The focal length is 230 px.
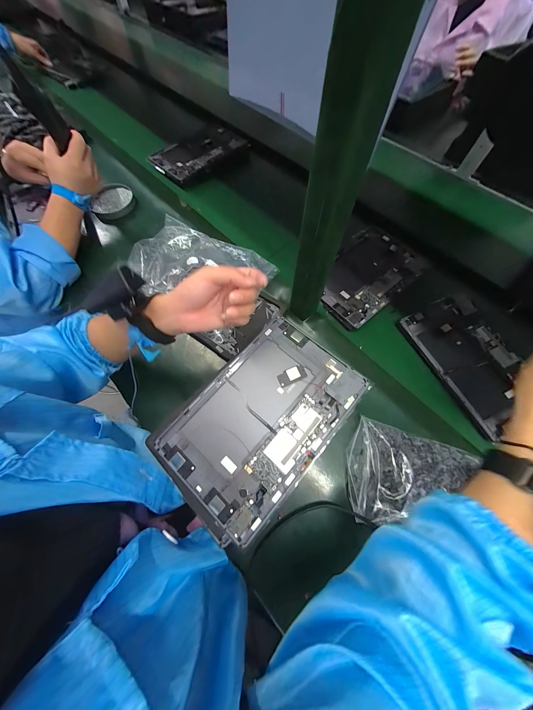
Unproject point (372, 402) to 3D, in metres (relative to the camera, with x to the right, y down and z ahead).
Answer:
(0.182, 0.081, 0.397)

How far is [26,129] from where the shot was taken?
0.67 m

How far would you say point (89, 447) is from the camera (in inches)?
7.95

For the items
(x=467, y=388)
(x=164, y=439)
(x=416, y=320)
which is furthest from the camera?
(x=416, y=320)

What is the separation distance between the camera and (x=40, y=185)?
56.9 centimetres

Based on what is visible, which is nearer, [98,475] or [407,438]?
[98,475]

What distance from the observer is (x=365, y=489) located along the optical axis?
13.89 inches

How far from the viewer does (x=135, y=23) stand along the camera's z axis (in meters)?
1.04

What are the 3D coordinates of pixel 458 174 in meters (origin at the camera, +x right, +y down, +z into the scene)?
(0.562, -0.530, 0.678)

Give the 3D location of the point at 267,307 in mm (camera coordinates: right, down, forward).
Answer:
(2, -96, 469)

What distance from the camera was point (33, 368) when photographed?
10.45 inches

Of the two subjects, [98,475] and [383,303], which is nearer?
[98,475]

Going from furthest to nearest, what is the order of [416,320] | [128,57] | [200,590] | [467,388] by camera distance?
[128,57] → [416,320] → [467,388] → [200,590]

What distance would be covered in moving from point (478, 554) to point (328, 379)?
0.670 feet

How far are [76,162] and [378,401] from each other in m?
0.77

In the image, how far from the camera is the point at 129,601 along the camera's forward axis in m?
0.16

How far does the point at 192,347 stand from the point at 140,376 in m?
0.12

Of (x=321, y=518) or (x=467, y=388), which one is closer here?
(x=321, y=518)

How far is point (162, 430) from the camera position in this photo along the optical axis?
30.5cm

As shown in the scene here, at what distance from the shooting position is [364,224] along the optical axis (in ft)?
1.87

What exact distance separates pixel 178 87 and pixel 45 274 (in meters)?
0.98

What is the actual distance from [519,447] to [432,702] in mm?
200

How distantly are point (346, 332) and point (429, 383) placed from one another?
0.561ft
